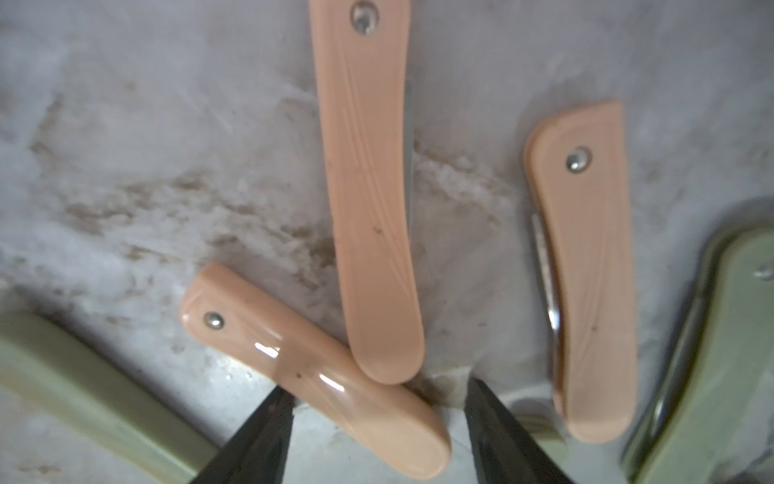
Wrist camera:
Input: in the photo, does the longer pink knife at <368, 209> have to go down or up to get to the slanted pink knife at <314, 373>?
A) down
B) up
Output: A
Input: Is the gripper positioned right of where the slanted pink knife at <314, 373> is?
A) No
B) Yes
Output: B
